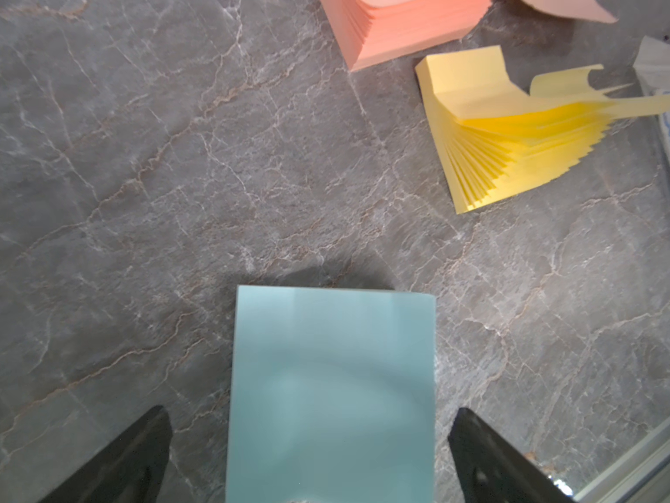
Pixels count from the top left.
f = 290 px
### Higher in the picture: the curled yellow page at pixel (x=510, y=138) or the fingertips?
the curled yellow page at pixel (x=510, y=138)

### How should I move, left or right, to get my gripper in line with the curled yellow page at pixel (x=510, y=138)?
right

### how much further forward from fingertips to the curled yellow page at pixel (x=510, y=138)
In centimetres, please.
7.3cm

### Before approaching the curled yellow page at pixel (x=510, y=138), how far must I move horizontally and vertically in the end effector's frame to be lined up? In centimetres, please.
8.8cm right, 7.5cm up

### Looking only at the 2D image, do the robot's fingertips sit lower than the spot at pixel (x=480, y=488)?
no

